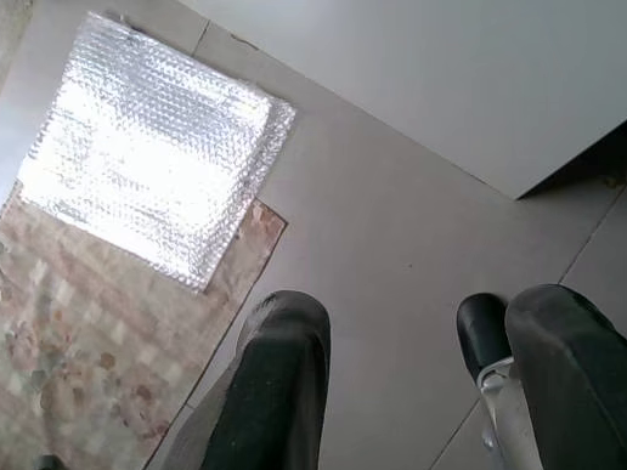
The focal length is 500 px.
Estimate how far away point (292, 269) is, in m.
0.693
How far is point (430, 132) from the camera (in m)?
0.544
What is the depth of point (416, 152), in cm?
65.2
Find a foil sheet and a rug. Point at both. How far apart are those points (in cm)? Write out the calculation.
Foil sheet: pixel (153, 146), depth: about 69.2 cm
Rug: pixel (79, 366), depth: about 75.7 cm
Gap in the image plane: about 35.2 cm
Depth gap = 75.7 - 69.2 = 6.5 cm
Straight-line distance = sqrt(gap in the image plane^2 + depth gap^2) = sqrt(35.2^2 + 6.5^2) = 35.8 cm
